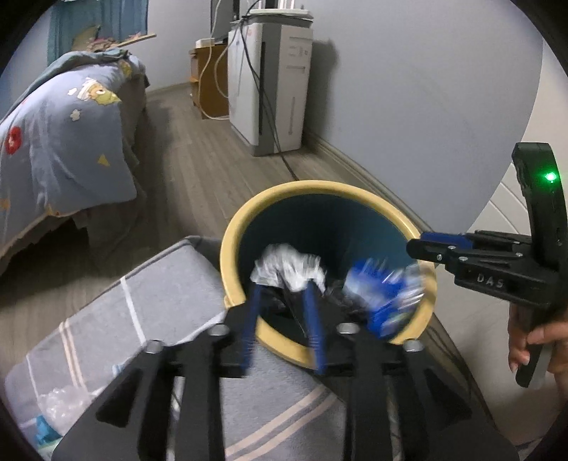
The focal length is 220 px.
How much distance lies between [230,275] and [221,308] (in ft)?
0.13

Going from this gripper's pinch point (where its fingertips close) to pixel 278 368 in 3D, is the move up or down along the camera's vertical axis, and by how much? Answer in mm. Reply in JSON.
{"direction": "down", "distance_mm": 90}

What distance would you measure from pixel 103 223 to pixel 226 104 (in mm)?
1094

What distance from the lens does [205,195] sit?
2.277ft

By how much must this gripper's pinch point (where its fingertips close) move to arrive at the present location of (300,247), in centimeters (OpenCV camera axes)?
(2.9, -1.1, 25.6)

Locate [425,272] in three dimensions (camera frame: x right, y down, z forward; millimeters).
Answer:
(174, 47, 225)

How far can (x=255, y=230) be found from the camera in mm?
285

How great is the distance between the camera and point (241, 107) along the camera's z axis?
0.83 metres

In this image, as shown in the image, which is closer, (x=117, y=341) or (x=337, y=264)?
(x=117, y=341)

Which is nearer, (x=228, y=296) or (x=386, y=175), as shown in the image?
(x=228, y=296)

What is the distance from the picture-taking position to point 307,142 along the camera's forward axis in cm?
95.7

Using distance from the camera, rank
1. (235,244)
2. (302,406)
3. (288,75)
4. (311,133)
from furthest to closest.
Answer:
(311,133), (288,75), (235,244), (302,406)

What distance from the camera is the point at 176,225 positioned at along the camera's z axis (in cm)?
59.6

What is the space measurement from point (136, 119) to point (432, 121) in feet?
4.60

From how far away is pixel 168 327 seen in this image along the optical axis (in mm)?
192

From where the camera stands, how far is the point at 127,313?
0.633 ft

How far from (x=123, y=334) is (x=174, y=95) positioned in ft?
8.46

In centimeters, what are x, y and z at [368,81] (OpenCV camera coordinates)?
(27.4, -50.0, 54.6)

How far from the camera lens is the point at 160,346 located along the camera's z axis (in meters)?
0.06

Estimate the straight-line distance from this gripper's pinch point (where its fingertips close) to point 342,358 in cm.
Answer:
6.8

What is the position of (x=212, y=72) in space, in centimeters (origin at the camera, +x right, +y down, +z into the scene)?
(-43.1, -96.9, 99.4)

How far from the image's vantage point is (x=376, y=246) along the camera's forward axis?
1.088 feet

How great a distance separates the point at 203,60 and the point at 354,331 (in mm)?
1452

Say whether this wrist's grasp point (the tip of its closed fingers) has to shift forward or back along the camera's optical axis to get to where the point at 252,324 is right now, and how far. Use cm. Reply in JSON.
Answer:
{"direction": "back", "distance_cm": 4.6}

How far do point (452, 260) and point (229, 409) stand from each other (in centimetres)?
22.4

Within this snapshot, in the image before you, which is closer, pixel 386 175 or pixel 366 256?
pixel 366 256

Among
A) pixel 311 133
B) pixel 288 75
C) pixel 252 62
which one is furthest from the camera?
pixel 311 133
